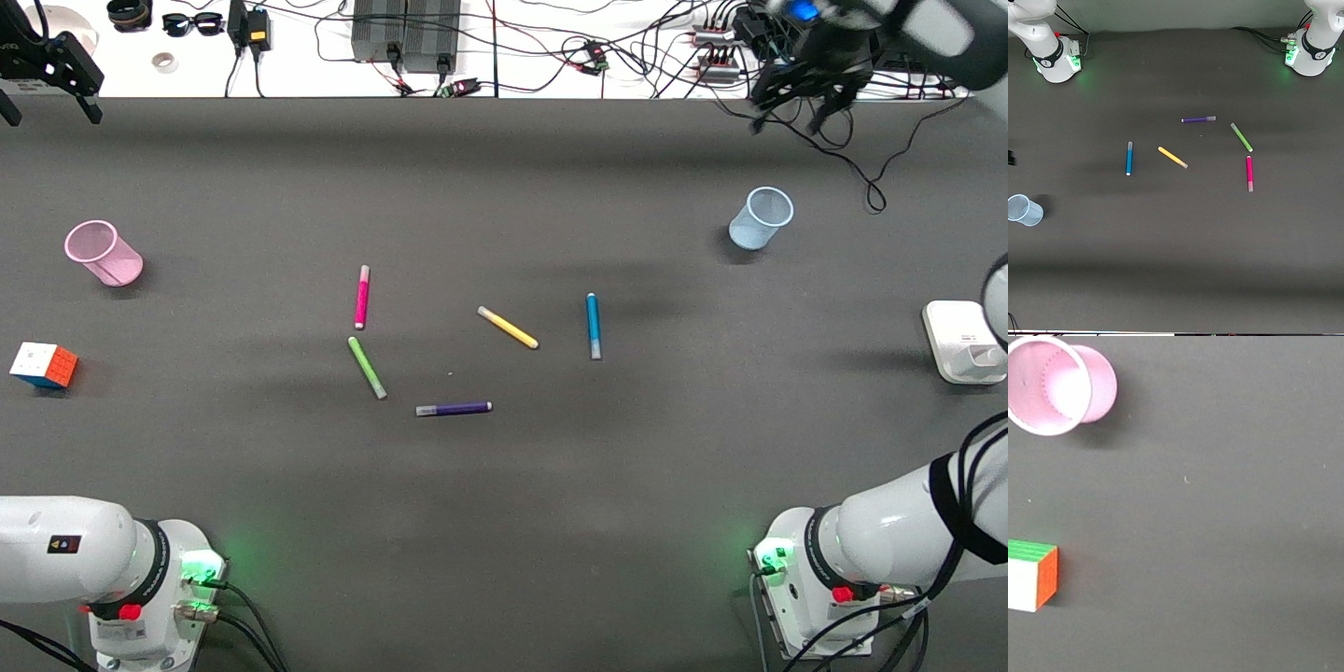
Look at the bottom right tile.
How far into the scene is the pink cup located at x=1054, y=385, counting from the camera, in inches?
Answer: 23.7 inches.
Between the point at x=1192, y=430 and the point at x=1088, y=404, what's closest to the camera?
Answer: The point at x=1088, y=404.
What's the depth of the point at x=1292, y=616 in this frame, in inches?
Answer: 24.5 inches.
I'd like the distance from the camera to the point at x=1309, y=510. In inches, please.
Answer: 23.2 inches.
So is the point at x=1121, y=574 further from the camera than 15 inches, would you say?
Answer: Yes.
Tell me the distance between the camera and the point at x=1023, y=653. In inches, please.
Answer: 27.6 inches.
